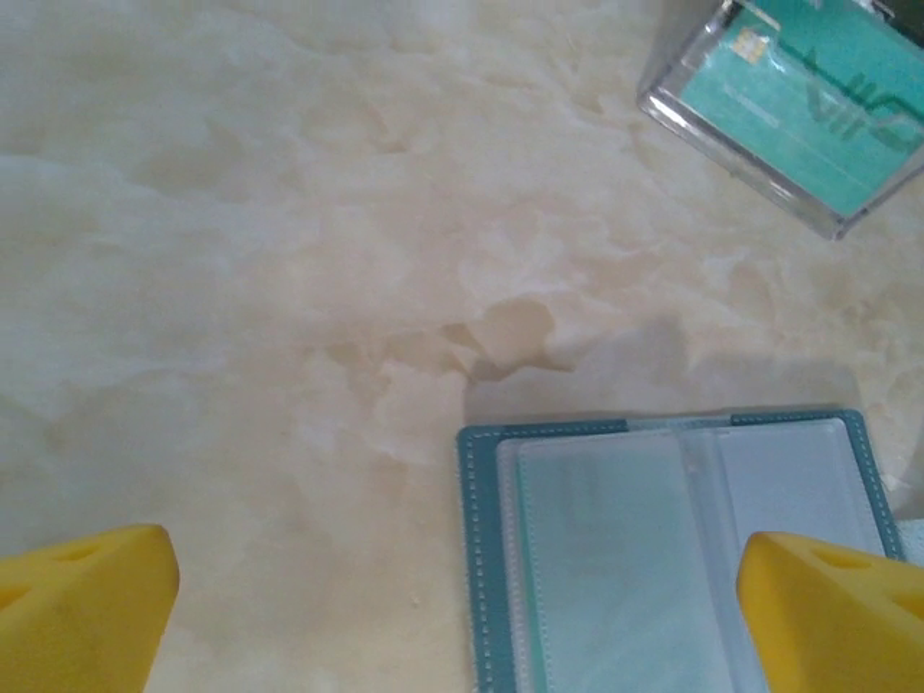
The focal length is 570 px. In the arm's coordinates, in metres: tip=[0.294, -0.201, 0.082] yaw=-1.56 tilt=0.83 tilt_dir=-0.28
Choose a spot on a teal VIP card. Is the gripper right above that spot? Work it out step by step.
Teal VIP card: at (816, 87)
Going straight down, the gripper lands at: (379, 552)
Error right in the picture ≈ 0.153 m
Error up in the picture ≈ 0.168 m
Picture right, in the arm's axes = (cos(yaw), sin(yaw)) = (cos(-1.56), sin(-1.56)) = (0.011, -1.000)
Picture up, in the arm's axes = (-sin(yaw), cos(yaw)) = (1.000, 0.011)
Move = error right · picture right + error up · picture up = 0.153 · (0.011, -1.000) + 0.168 · (1.000, 0.011) = (0.170, -0.151) m
New position = tip + move = (0.294, -0.201) + (0.170, -0.151) = (0.464, -0.352) m
Distance to move = √(0.170² + (-0.151)²) = 0.227 m
Lined up (within 0.02 m)? 0.227 ≥ 0.02, so no
